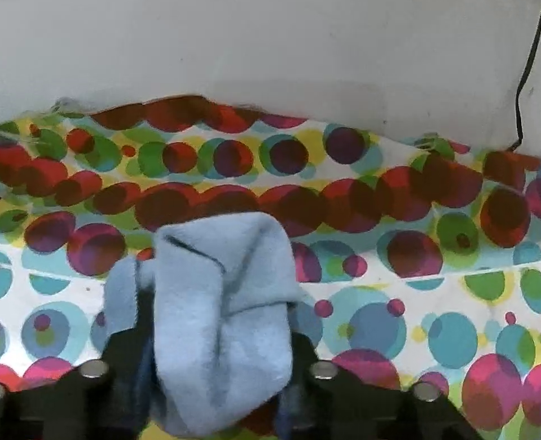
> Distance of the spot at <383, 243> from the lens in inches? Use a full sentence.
The distance between the lens and the spot at <383, 243> is 6.0 inches.
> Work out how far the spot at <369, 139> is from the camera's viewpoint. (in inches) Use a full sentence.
The spot at <369, 139> sits 6.8 inches from the camera.
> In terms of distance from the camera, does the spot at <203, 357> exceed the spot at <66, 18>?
no
